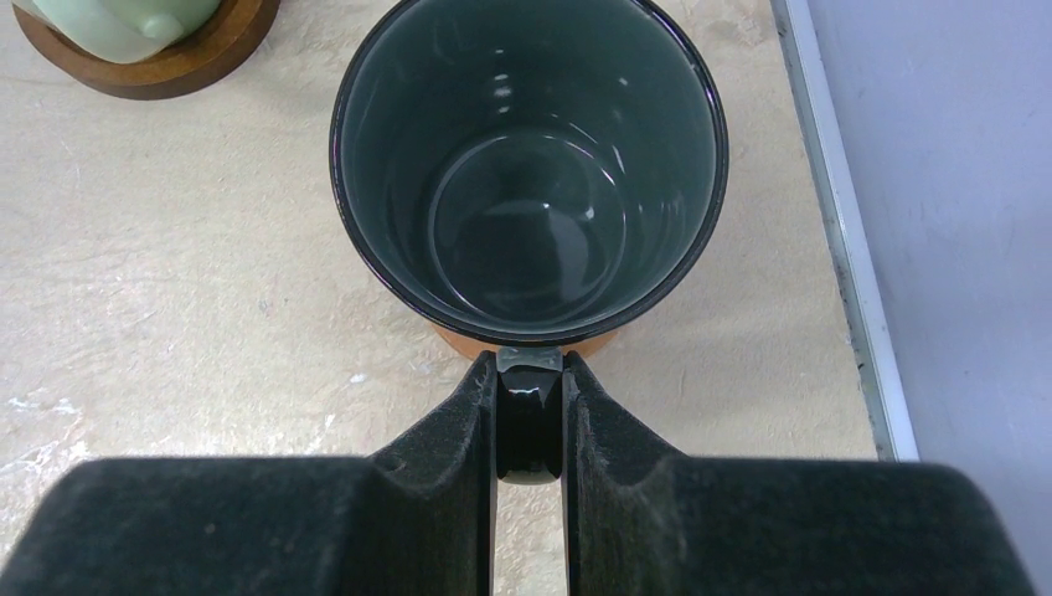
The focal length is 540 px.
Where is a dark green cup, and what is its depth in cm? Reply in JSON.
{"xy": [527, 164], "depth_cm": 18.3}
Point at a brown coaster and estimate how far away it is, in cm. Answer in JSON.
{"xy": [202, 58], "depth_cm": 22.1}
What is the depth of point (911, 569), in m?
0.030
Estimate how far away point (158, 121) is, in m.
0.228
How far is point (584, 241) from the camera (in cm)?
18.5
